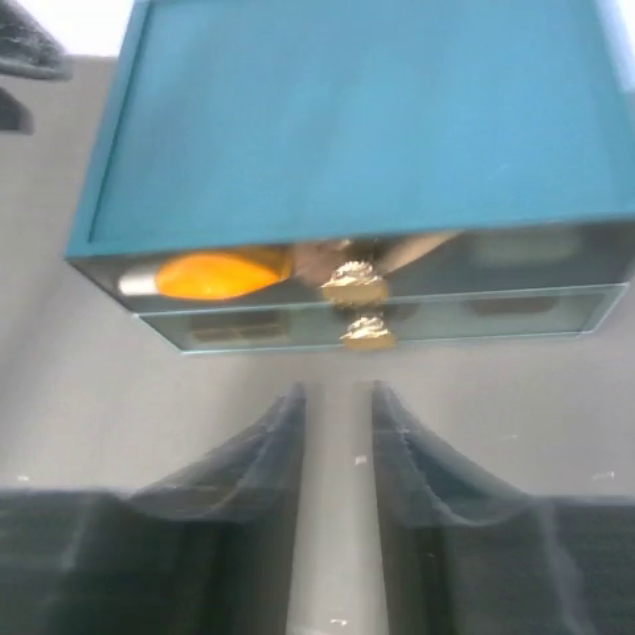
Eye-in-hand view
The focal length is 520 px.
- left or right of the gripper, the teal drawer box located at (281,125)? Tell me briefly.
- I'm going with left.
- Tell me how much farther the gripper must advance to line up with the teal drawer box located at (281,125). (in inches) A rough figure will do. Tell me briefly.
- Around 9 in forward.
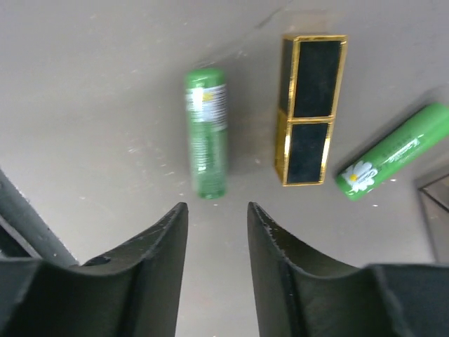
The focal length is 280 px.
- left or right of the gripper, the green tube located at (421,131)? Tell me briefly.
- I'm going with right.
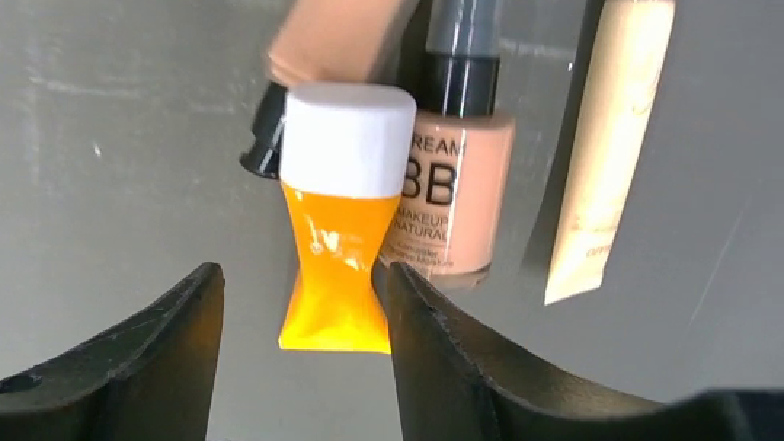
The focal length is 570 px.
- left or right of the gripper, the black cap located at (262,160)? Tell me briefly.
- I'm going with left.
